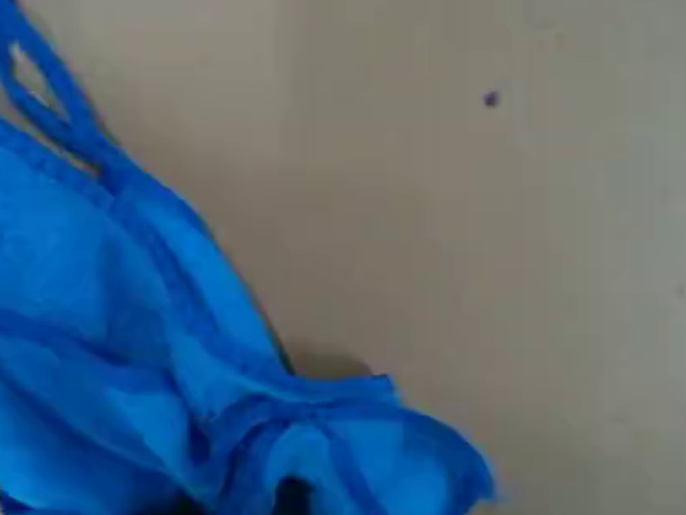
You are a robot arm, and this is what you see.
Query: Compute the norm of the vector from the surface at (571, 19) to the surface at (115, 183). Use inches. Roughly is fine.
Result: approx 4 in
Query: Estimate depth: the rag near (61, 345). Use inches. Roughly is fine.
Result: Depth: 5 in.
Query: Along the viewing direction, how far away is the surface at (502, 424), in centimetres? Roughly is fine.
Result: 16 cm, roughly.
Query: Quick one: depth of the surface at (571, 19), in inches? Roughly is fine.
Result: 6 in or so.
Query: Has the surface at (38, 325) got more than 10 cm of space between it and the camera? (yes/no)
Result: yes
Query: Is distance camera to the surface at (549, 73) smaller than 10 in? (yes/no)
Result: yes
